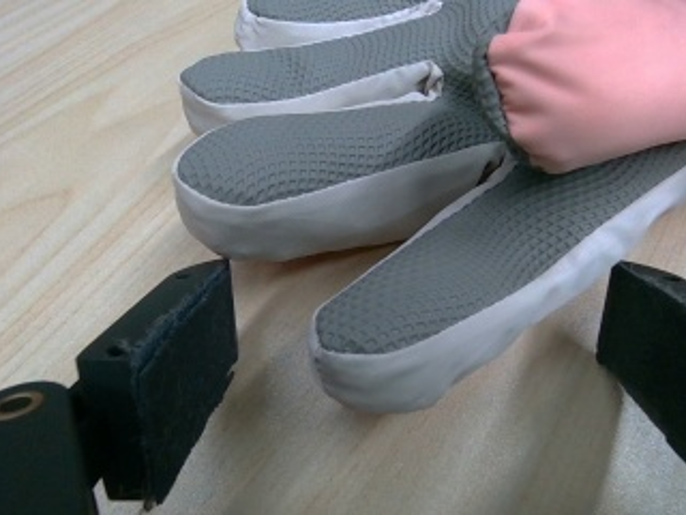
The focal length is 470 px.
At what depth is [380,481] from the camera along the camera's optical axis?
0.090 m

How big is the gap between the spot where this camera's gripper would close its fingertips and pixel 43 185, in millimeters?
103

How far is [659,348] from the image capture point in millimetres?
70

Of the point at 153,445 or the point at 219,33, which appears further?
the point at 219,33

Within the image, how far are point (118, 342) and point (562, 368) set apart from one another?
0.086m

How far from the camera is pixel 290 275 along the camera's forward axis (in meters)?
0.112

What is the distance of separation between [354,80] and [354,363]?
6.6 centimetres

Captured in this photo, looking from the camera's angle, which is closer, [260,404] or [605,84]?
[605,84]

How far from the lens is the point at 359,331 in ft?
0.228

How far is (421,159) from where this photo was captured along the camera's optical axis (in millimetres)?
92

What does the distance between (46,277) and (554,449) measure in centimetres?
12.1

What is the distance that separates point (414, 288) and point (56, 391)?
51mm

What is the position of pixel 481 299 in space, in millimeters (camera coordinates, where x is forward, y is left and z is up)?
(73, -22, -7)

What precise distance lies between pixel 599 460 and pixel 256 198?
3.31 inches

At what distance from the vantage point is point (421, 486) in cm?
8.9

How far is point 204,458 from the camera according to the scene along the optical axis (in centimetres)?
9.4

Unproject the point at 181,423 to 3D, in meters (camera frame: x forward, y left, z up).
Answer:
(0.071, 0.024, -0.025)

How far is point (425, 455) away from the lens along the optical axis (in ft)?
0.299

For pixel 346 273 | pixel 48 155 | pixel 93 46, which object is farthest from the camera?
pixel 93 46

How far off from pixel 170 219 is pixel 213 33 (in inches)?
2.90

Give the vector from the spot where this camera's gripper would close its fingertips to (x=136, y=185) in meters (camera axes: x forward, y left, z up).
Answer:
(0.016, 0.073, 0.026)

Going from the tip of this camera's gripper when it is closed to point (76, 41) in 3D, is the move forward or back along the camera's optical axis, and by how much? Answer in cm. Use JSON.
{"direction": "forward", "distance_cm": 4.6}

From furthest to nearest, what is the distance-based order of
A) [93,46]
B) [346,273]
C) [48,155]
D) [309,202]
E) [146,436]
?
[93,46]
[48,155]
[346,273]
[309,202]
[146,436]

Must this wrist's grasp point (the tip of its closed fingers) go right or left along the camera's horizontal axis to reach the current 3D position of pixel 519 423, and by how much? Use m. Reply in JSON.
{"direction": "right", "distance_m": 0.018}

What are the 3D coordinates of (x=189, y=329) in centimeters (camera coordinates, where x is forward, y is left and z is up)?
(7.3, 2.3, -1.1)

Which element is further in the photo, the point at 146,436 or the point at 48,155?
the point at 48,155

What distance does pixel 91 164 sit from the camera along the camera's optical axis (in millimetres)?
131
